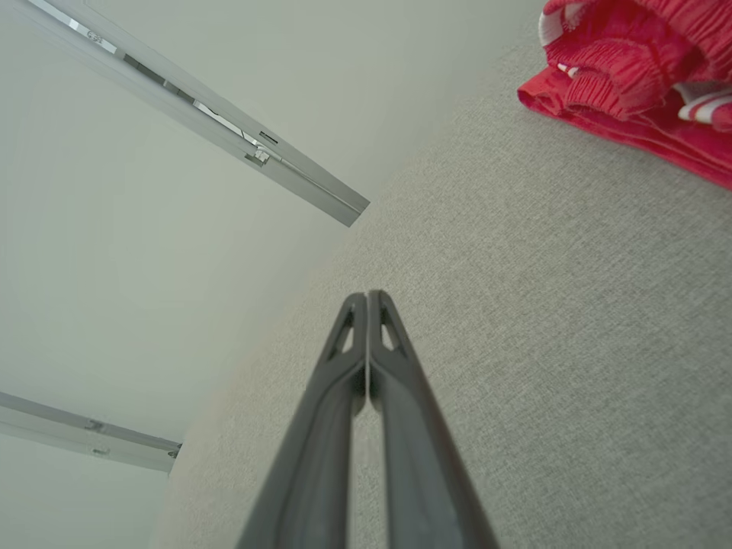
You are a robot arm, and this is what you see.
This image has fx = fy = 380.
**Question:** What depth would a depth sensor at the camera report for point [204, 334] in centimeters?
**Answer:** ~95.8 centimetres

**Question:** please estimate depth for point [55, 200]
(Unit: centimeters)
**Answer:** ~71.7 centimetres

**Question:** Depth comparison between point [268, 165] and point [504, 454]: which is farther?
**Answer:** point [268, 165]

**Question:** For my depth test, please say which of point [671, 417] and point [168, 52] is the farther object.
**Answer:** point [168, 52]

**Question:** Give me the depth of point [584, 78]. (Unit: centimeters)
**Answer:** ~19.8 centimetres

